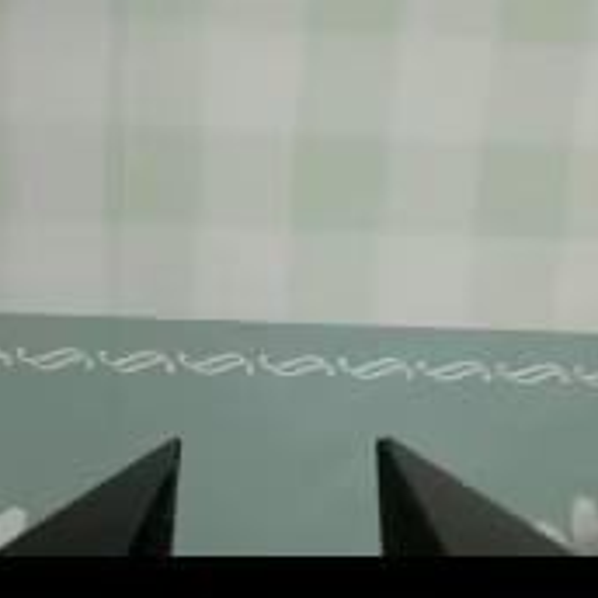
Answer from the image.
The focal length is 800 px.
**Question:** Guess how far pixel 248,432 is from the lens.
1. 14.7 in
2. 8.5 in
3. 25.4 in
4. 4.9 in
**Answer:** 1. 14.7 in

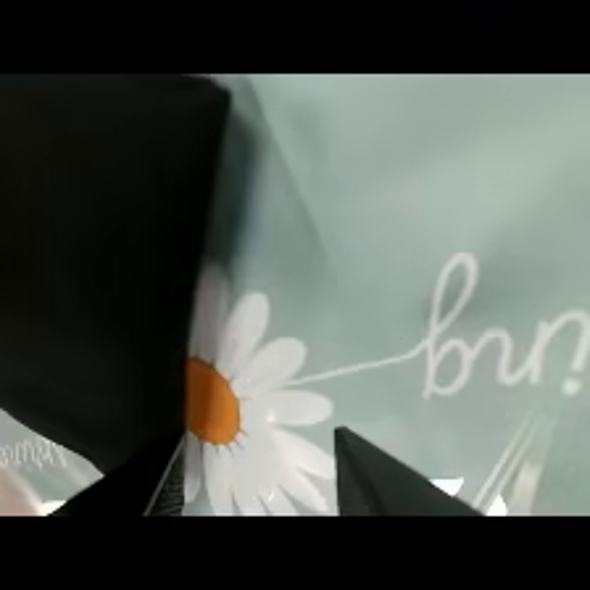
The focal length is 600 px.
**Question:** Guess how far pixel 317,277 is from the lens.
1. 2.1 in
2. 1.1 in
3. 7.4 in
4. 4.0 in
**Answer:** 3. 7.4 in

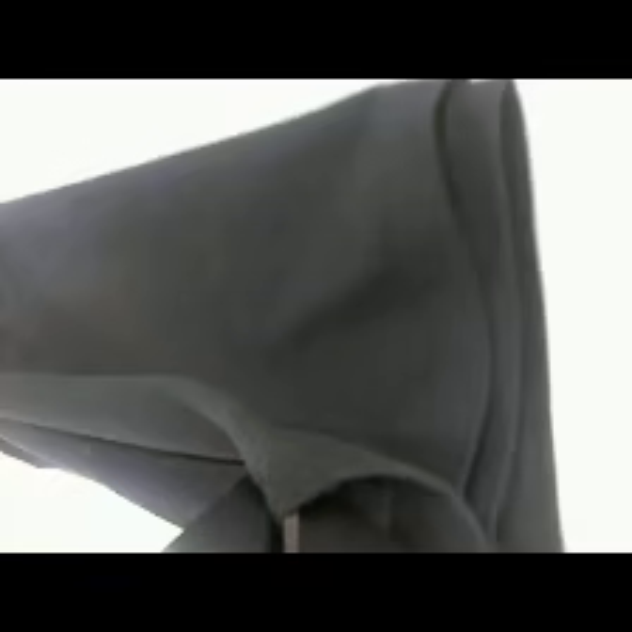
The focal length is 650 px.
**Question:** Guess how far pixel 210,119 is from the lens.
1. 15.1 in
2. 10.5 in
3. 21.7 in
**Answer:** 2. 10.5 in

